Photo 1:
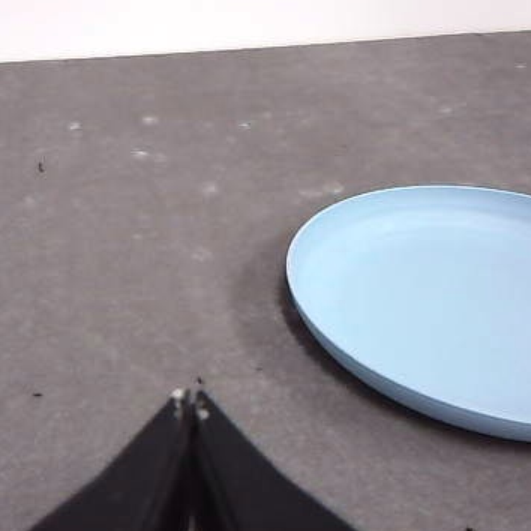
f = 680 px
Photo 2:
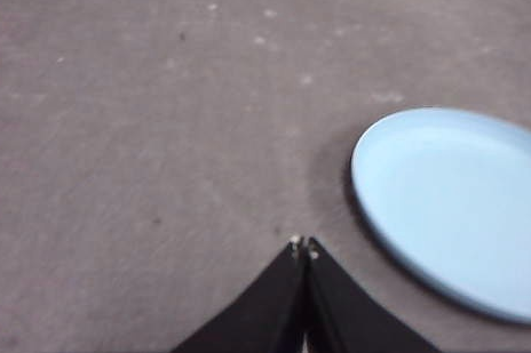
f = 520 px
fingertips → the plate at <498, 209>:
11.3 in
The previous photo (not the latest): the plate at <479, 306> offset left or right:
5.9 in right
